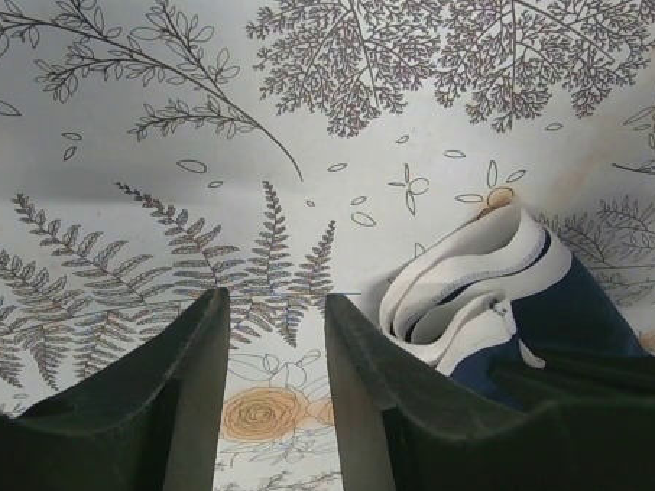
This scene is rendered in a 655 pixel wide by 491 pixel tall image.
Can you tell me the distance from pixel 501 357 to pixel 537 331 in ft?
0.05

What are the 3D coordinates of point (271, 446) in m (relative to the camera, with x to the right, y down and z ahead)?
(-0.027, 0.094, 0.264)

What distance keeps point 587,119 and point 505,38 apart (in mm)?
45

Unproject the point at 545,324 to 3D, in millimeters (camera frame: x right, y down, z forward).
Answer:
(81, 29, 218)

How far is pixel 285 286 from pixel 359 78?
7.9cm

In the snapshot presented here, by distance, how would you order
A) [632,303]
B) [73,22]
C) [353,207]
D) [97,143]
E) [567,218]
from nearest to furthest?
[73,22] < [97,143] < [353,207] < [567,218] < [632,303]

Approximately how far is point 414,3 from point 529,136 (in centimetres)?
6.2

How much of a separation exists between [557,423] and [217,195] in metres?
0.15

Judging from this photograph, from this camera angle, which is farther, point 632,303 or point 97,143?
point 632,303

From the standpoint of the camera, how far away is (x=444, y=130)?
175 mm

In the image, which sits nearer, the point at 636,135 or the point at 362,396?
the point at 362,396

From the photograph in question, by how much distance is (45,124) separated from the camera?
14.3cm

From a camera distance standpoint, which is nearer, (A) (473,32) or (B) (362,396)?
(B) (362,396)

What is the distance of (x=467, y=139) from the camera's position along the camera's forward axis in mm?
179

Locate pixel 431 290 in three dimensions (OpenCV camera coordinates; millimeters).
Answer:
(38, 17, 211)

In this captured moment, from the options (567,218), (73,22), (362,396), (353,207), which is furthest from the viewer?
(567,218)

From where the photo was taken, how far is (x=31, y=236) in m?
0.16

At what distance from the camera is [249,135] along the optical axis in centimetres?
16.0

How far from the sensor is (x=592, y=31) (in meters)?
0.17

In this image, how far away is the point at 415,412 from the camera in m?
0.07

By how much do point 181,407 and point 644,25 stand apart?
168 mm

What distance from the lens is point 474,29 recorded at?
6.16 inches

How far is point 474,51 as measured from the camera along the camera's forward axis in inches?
6.33
